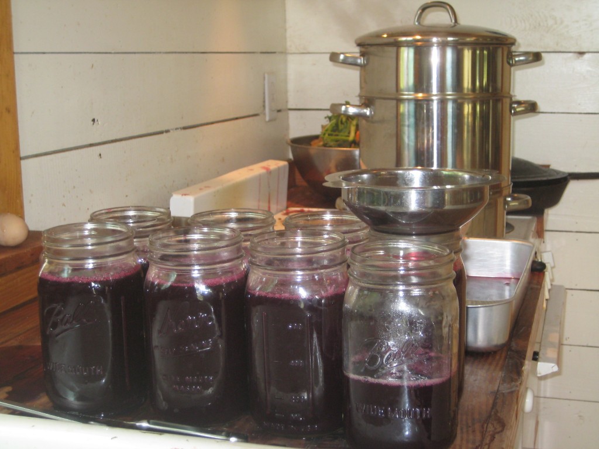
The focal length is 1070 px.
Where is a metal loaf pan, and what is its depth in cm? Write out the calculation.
Pixel: (494, 289)
Edge pixels: (484, 351), (501, 239)
Span in the image = √((501 - 484)² + (351 - 239)²) = 113 px
Actual span ≈ 12.9 cm
Distance = focal length × actual span / span in the image = 1070 × 12.9 / 113 = 122.2 cm
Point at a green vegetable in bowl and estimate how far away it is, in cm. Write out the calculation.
Pixel: (340, 132)
Edge pixels: (311, 143), (357, 125)
Span in the image = √((357 - 311)² + (143 - 125)²) = 49 px
Actual span ≈ 7.7 cm
Distance = focal length × actual span / span in the image = 1070 × 7.7 / 49 = 168.1 cm
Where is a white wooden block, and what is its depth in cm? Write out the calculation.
Pixel: (237, 191)
Edge pixels: (171, 204), (286, 180)
Span in the image = √((286 - 171)² + (204 - 180)²) = 117 px
Actual span ≈ 15.9 cm
Distance = focal length × actual span / span in the image = 1070 × 15.9 / 117 = 145.4 cm
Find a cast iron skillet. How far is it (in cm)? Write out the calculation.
Pixel: (537, 184)
Edge pixels: (512, 167), (560, 199)
Span in the image = √((560 - 512)² + (199 - 167)²) = 58 px
Actual span ≈ 8.7 cm
Distance = focal length × actual span / span in the image = 1070 × 8.7 / 58 = 160.5 cm
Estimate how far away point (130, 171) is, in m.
1.328
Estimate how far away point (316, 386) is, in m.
0.883
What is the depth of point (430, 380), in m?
0.858
